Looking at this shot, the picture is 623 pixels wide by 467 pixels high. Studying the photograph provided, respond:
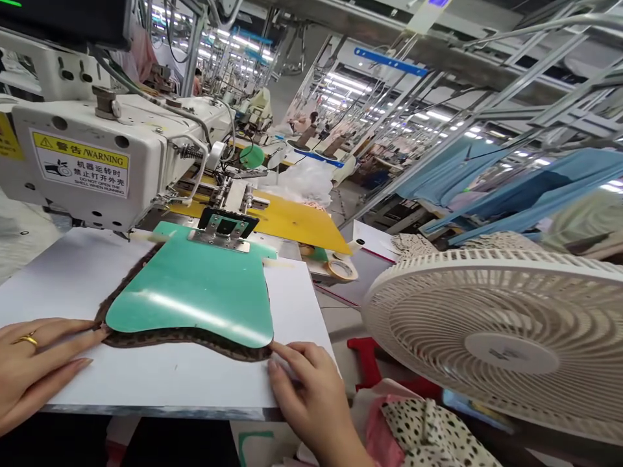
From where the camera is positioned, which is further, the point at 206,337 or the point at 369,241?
the point at 369,241

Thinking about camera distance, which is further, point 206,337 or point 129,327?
point 206,337

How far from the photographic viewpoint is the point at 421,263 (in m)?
0.391

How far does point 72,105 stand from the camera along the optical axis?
0.121 metres

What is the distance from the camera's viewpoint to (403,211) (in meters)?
4.235

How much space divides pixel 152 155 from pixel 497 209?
248.4 centimetres

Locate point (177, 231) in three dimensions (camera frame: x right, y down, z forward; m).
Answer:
(-0.238, -0.005, 0.316)

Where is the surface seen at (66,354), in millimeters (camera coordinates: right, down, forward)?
(-222, 152, 129)

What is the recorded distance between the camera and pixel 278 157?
796 millimetres

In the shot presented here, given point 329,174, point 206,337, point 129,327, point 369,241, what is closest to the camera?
point 129,327

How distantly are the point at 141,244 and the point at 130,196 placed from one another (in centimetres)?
18.4

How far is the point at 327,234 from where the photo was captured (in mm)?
702

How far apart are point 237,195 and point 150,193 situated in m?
0.251

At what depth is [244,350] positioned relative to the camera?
0.263 meters

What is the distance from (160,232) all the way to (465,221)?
92.66 inches

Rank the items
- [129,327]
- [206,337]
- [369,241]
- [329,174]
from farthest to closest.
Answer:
[369,241] → [329,174] → [206,337] → [129,327]

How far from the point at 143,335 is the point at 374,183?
5.897 m

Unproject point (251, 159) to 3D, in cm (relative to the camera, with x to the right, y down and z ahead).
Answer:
(-19.5, -33.6, 65.7)

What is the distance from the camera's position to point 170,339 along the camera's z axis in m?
0.214

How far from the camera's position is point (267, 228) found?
1.793 feet

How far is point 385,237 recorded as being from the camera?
157.6 centimetres

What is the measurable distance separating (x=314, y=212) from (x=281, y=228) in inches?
10.53
